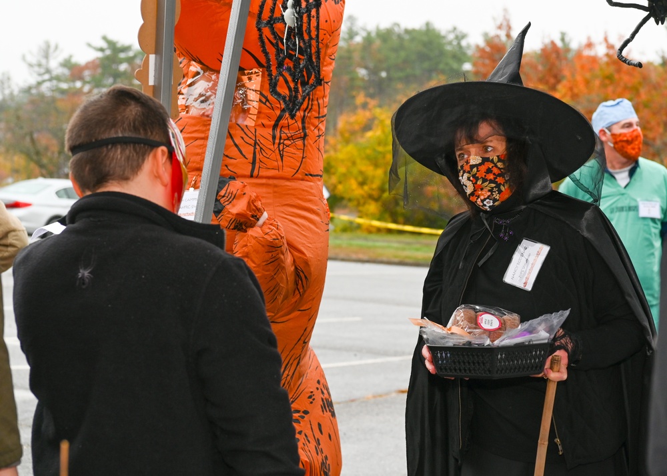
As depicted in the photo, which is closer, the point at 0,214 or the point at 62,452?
the point at 62,452

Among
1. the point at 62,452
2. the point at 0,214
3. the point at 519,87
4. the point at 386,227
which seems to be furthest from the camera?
the point at 386,227

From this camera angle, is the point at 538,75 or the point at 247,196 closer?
the point at 247,196

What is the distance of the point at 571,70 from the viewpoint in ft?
84.6

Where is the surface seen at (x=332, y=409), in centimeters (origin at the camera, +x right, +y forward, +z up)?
(0, 355, -71)

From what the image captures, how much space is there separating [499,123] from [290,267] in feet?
2.88

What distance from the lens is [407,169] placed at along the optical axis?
330 centimetres

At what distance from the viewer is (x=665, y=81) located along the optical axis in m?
19.9

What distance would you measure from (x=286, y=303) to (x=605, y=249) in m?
1.13

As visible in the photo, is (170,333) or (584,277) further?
(584,277)

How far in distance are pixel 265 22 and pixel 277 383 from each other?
5.33 feet

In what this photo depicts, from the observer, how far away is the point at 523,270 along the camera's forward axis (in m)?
2.83

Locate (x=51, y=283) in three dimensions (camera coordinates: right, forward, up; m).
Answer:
(-0.60, 1.81, -0.10)

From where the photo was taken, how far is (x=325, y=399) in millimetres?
3500

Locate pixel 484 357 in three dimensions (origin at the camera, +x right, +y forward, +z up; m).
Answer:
(0.45, 2.52, -0.35)

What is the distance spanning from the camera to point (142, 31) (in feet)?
8.82

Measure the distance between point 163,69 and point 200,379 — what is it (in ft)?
4.01

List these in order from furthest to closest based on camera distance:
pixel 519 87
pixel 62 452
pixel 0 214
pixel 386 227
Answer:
pixel 386 227 > pixel 0 214 > pixel 519 87 > pixel 62 452

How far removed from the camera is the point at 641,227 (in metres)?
5.39

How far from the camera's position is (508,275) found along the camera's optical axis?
285cm

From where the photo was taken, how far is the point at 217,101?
255cm

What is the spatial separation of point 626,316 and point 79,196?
1785 mm

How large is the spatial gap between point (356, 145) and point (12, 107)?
2375 cm
